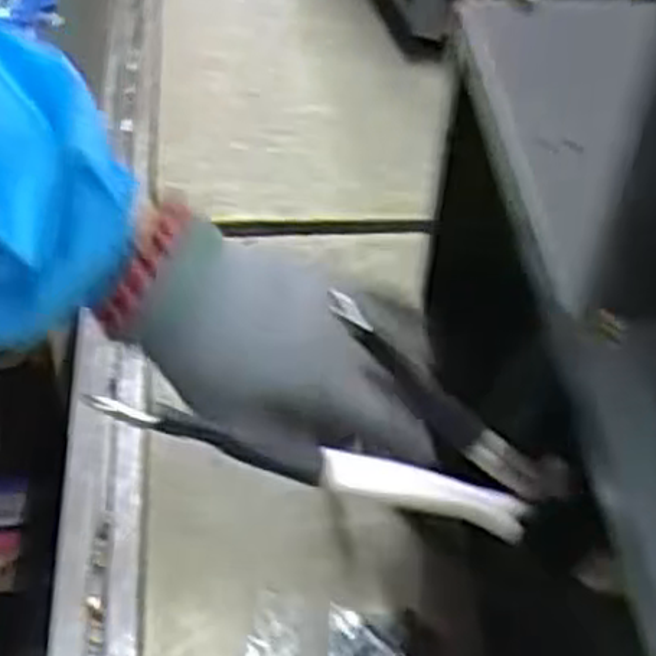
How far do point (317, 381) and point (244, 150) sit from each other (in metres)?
0.389

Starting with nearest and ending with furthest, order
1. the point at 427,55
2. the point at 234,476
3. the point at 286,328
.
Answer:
the point at 286,328 → the point at 234,476 → the point at 427,55

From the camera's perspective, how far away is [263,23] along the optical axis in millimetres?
935

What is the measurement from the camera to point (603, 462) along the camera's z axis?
331 millimetres

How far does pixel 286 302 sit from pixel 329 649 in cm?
15.7

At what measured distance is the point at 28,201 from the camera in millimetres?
392

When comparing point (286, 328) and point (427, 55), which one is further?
point (427, 55)

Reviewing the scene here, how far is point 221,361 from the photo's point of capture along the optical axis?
0.442 meters

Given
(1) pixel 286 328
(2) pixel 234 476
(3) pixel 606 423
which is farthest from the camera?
(2) pixel 234 476

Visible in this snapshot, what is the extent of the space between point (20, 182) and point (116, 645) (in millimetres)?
218

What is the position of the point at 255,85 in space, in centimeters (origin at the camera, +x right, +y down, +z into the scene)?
(-6.0, -19.6, 87.8)

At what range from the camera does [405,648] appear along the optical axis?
17.78 inches

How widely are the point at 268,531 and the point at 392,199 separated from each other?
11.48 inches

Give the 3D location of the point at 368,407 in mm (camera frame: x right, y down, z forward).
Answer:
(17, 34, 440)

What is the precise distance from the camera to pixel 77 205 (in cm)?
39.7

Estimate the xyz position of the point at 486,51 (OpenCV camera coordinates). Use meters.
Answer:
(0.070, -0.121, 0.476)

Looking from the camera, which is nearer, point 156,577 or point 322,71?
point 156,577

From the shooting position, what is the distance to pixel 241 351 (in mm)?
439

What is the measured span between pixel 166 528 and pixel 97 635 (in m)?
0.067

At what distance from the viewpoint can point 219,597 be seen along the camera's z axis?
485 mm

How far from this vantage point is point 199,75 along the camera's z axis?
0.906 meters

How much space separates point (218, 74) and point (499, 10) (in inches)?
18.48
